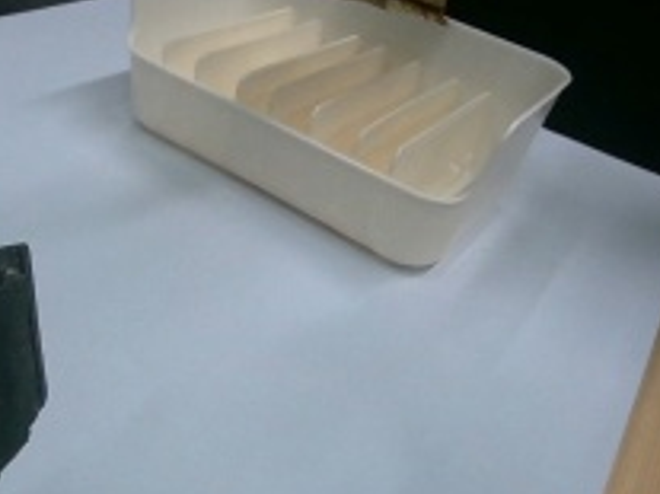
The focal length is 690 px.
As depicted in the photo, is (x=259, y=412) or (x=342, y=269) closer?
(x=259, y=412)

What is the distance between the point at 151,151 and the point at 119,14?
223 millimetres

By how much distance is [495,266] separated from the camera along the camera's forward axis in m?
0.391

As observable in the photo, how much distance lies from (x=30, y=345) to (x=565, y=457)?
25.7 centimetres

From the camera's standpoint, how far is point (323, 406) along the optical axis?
0.280m

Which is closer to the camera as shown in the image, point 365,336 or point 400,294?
point 365,336

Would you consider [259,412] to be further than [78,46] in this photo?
No

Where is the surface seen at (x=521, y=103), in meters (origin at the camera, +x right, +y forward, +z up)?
(0.115, 0.420, 0.086)

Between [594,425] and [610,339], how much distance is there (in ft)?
0.225

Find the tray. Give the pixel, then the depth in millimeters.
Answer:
(345, 109), 373 millimeters

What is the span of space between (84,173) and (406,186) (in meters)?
0.175

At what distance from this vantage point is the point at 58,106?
1.401 feet

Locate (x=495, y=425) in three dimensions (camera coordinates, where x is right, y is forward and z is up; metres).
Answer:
(0.070, 0.293, -0.075)

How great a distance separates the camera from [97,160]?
38.6 cm

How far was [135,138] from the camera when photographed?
414 mm

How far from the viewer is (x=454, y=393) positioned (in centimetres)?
30.2

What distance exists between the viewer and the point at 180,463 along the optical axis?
0.243m

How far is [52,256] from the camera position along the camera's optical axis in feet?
1.035
